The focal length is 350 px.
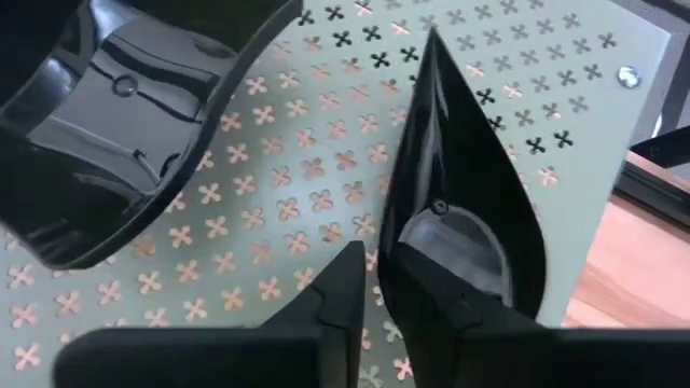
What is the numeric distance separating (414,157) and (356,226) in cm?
2.8

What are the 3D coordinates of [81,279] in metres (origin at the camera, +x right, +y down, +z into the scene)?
(-0.079, 0.024, 0.104)

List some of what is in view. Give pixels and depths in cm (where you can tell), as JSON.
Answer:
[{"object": "larger black dish", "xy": [118, 120]}, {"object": "teardrop dish", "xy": [463, 205], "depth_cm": 11.0}]

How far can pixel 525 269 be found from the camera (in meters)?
0.109

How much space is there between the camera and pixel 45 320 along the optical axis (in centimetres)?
10.2

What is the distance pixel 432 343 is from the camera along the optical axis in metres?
0.072

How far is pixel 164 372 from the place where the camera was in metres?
0.037

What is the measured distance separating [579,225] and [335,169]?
0.274ft

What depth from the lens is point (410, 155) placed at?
0.106 metres

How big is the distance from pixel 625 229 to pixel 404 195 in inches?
10.40

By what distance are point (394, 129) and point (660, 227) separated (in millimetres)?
284

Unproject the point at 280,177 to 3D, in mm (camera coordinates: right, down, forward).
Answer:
(-21, -7, 114)

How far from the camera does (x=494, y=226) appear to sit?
0.110 m

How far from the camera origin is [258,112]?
0.385ft

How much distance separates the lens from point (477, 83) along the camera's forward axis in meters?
0.125

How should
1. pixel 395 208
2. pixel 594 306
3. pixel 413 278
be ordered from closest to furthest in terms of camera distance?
1. pixel 413 278
2. pixel 395 208
3. pixel 594 306

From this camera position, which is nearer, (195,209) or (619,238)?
(195,209)

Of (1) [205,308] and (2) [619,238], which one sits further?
(2) [619,238]
